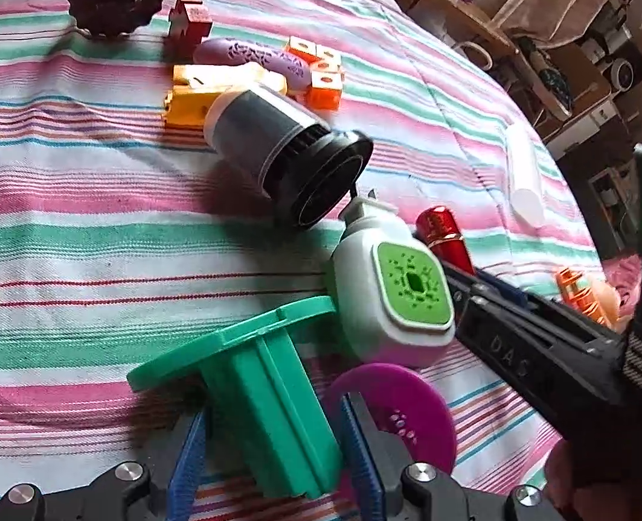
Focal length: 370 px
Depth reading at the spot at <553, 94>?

125.2 cm

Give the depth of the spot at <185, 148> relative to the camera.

17.0 cm

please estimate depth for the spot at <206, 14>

18.6 cm

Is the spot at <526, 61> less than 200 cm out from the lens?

Yes

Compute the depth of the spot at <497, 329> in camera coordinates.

11.9 cm

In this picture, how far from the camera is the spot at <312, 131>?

14.8 cm

